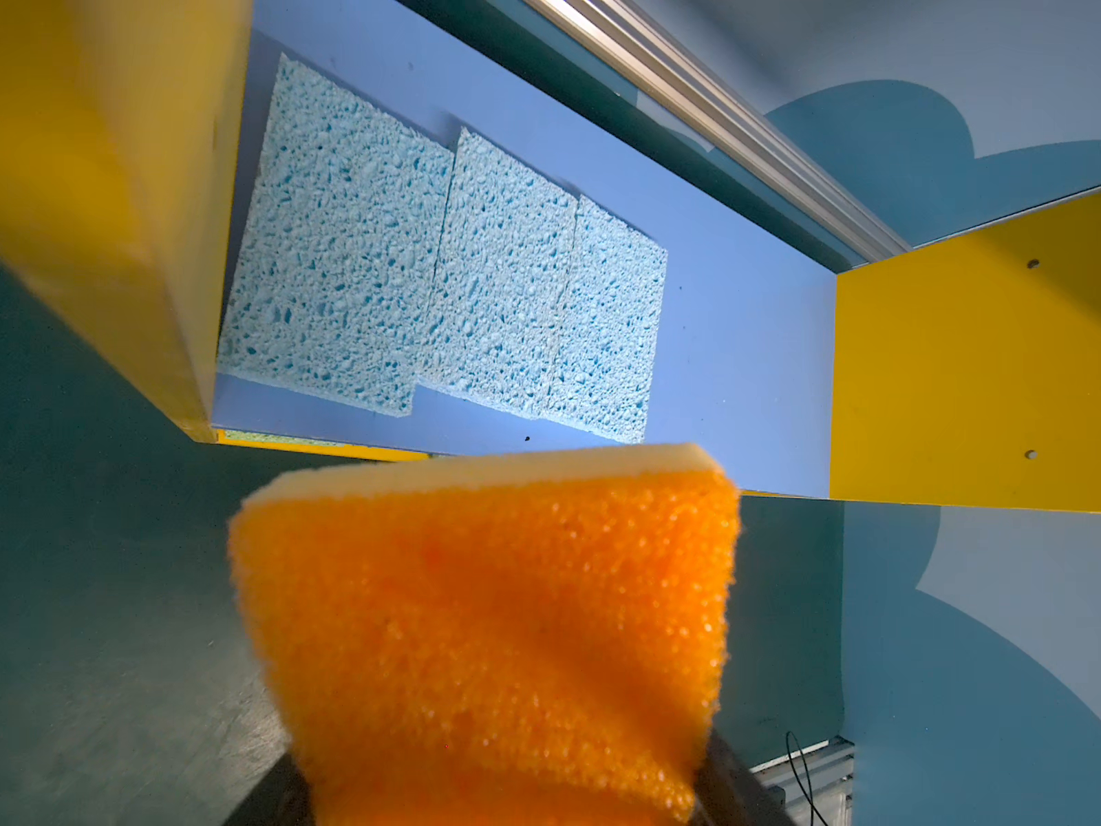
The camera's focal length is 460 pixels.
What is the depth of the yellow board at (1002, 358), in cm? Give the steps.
True size ≈ 19.6 cm
Opposite edges: (1002, 223), (1002, 506)
Size in pixels = 506 − 223 = 283 px
Distance = focal length × true size ÷ size in pixels = 460 × 19.6 ÷ 283 = 31.9 cm
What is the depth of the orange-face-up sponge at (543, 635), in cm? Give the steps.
True size ≈ 6.4 cm
Opposite edges: (251, 637), (725, 634)
Size in pixels = √((725 − 251)² + (637 − 634)²) = 474 px
Distance = focal length × true size ÷ size in pixels = 460 × 6.4 ÷ 474 = 6.2 cm
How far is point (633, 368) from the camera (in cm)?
28.7
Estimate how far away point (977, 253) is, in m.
0.355
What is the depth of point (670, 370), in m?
0.323
